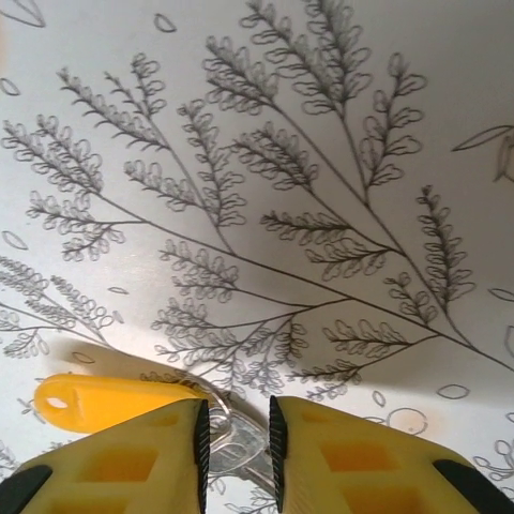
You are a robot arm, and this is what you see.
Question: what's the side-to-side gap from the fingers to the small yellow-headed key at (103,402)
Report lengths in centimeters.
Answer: left by 3.8

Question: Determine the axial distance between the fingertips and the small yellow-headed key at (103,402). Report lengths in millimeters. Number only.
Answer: 19

